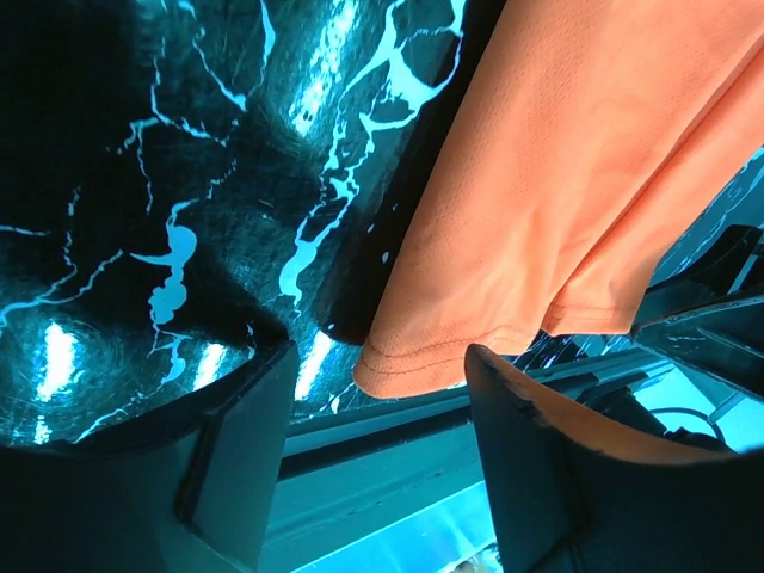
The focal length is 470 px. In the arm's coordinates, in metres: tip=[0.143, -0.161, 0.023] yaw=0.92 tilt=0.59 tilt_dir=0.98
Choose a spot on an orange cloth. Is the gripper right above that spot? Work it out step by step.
Orange cloth: at (609, 114)
Going straight down, the gripper lands at: (377, 350)
Offset right in the picture ≈ 0.090 m
Offset up in the picture ≈ 0.053 m
Picture right, in the arm's axes = (cos(yaw), sin(yaw)) = (cos(0.92), sin(0.92)) = (0.606, 0.796)
Picture up, in the arm's axes = (-sin(yaw), cos(yaw)) = (-0.796, 0.606)
Move = offset right × picture right + offset up × picture up = 0.090 × (0.606, 0.796) + 0.053 × (-0.796, 0.606) = (0.012, 0.104) m
Goal = tip + move = (0.143, -0.161) + (0.012, 0.104) = (0.155, -0.057) m
Distance to move = √(0.012² + 0.104²) = 0.105 m
Lined up (within 0.02 m)? 0.105 ≥ 0.02, so no
